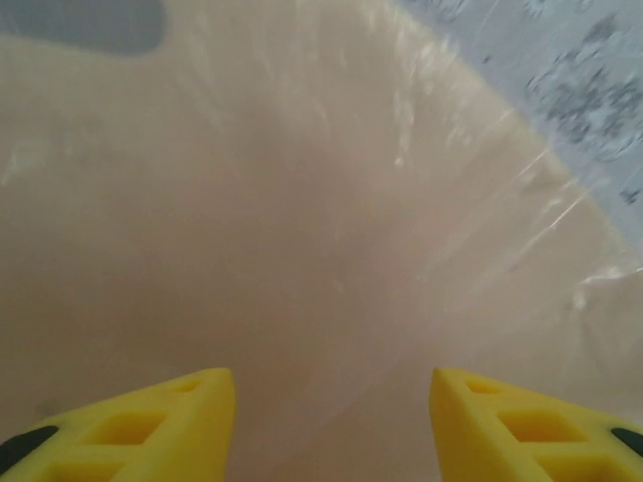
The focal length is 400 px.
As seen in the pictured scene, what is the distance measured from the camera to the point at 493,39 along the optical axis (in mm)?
195

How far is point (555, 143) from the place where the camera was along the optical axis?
0.22 metres

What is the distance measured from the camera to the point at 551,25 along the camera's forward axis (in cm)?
18.4

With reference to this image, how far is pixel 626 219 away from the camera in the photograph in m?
0.23

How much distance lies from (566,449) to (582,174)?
0.21 metres

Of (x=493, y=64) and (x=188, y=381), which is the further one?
(x=493, y=64)

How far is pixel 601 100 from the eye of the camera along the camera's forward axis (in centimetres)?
19.8

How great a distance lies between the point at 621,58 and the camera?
18.4 centimetres

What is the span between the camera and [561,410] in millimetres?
69

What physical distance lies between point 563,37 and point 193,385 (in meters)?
0.22

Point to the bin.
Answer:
[302, 222]

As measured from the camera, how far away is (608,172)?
0.22 meters

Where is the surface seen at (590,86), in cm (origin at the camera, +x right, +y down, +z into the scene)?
(13.2, -7.8, 19.5)

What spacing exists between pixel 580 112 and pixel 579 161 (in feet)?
0.10

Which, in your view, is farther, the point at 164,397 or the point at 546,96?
the point at 546,96

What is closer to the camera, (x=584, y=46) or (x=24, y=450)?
(x=24, y=450)

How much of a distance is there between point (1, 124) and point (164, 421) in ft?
0.33

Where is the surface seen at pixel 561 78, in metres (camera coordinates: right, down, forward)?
(0.119, -0.082, 0.197)
